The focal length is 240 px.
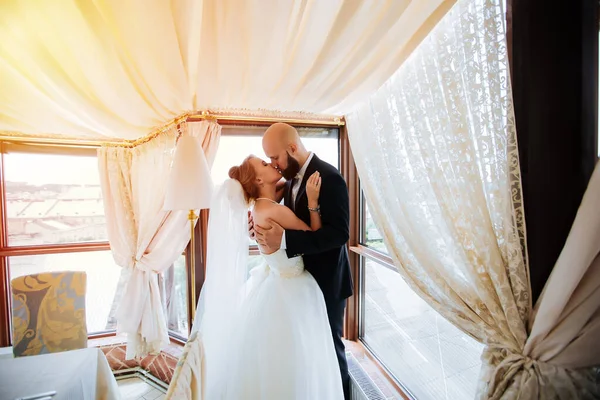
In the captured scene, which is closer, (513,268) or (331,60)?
(513,268)

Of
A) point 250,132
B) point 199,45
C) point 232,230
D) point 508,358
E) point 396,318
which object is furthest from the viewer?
point 250,132

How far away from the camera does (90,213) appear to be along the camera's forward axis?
7.77ft

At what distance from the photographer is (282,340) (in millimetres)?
1163

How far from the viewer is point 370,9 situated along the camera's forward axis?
0.88m

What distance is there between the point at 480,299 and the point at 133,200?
2.59 m

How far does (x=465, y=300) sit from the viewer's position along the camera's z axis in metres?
0.81

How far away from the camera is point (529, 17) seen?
69 cm

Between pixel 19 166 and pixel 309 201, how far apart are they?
9.19 ft

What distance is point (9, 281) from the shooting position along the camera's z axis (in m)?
2.23

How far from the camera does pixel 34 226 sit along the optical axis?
89.8 inches

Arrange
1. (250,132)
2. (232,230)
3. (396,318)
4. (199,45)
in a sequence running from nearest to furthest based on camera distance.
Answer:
1. (199,45)
2. (232,230)
3. (396,318)
4. (250,132)

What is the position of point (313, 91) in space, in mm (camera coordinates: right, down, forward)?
(81, -651, 1462)

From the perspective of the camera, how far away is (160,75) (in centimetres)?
130

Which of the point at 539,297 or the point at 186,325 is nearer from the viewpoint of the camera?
the point at 539,297

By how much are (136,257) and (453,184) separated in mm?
2388

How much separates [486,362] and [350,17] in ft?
4.08

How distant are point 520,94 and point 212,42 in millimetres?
1152

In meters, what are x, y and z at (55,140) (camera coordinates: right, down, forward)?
(-2.26, -0.55, 2.25)

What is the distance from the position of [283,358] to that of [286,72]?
1.41m

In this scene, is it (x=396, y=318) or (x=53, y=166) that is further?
(x=53, y=166)

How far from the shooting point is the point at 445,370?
53.9 inches

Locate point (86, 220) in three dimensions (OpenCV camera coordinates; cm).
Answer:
(-208, 20, 237)
